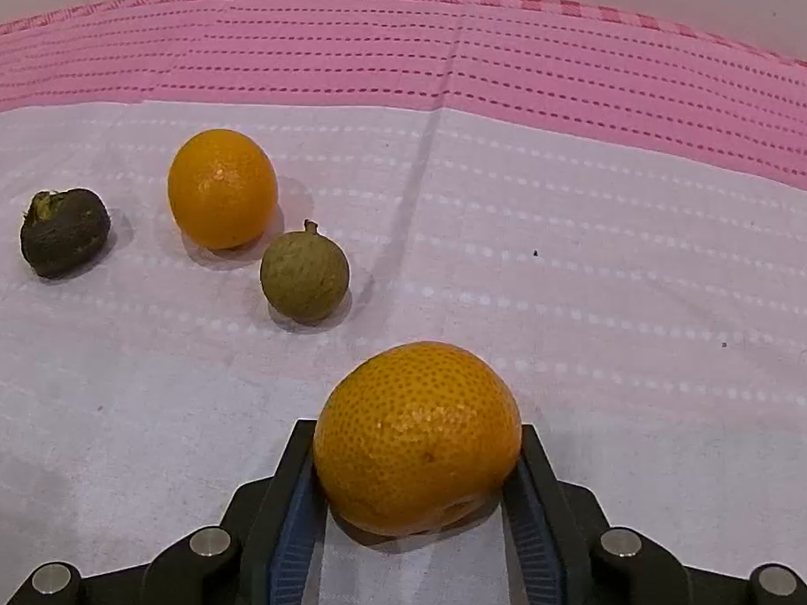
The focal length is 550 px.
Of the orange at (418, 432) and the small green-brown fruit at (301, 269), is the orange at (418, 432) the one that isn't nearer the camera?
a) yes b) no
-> b) no
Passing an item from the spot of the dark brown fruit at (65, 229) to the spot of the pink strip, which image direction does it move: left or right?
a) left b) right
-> b) right
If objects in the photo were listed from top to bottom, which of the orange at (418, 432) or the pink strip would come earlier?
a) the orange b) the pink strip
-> b) the pink strip
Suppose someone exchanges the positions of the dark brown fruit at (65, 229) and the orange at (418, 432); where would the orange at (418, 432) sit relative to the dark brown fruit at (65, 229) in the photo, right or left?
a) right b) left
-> b) left
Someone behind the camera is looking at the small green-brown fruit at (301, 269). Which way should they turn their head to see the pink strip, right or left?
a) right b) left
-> a) right
